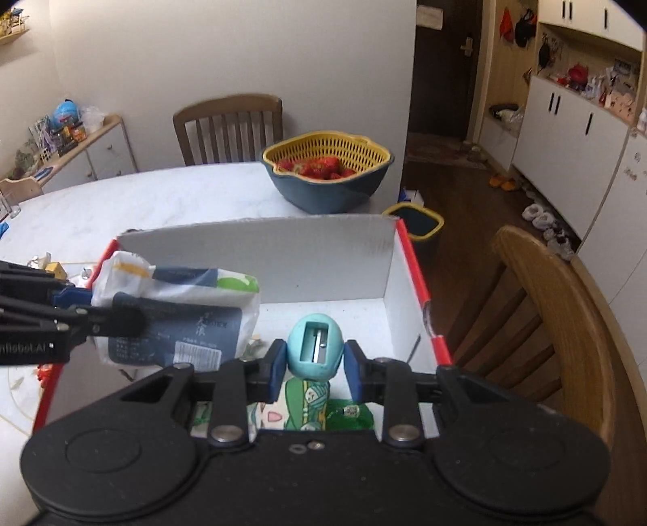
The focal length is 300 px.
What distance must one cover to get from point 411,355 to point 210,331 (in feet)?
0.51

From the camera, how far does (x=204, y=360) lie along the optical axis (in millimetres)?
191

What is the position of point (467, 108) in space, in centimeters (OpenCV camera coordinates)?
(149.4, -165.8, 236.6)

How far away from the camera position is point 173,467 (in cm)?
4.2

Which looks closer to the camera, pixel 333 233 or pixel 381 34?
pixel 333 233

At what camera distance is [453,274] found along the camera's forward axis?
1.40m

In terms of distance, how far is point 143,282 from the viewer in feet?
0.54

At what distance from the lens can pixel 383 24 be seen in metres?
0.83

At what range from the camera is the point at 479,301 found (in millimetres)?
510

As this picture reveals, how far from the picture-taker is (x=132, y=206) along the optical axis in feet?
1.66

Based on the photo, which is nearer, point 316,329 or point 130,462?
point 130,462

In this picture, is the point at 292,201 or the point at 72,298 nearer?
the point at 72,298

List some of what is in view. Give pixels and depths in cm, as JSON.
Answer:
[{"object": "green packet", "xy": [307, 405], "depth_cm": 20.9}, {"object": "teal egg-shaped pencil sharpener", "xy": [316, 346], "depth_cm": 13.7}, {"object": "box", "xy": [324, 251], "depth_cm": 28.4}]

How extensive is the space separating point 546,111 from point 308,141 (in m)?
2.06

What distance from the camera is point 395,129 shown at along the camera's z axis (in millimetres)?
1171

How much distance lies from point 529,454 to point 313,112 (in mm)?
1298

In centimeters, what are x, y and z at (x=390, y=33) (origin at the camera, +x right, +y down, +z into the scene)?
(28.7, -94.2, 86.2)

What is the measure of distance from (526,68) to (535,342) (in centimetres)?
240.2
